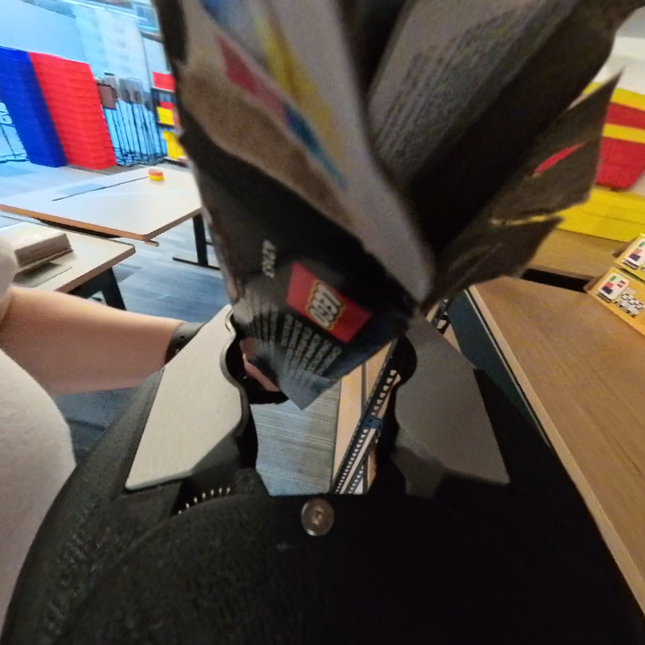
The z-distance from the camera to the blurred white booklet at (313, 120) is 4.1 cm.
Of the surface at (454, 392) and the surface at (625, 257), the one nearer the lens is the surface at (454, 392).
The surface at (82, 379) lies at roughly 27.5 cm from the camera.
Measured from the camera, the farther of the surface at (264, 366) and the surface at (386, 447) is the surface at (264, 366).
The camera's distance to the surface at (51, 135) comes out to 401.3 cm.
The distance between the lens and the surface at (72, 16) is 436.1 cm.
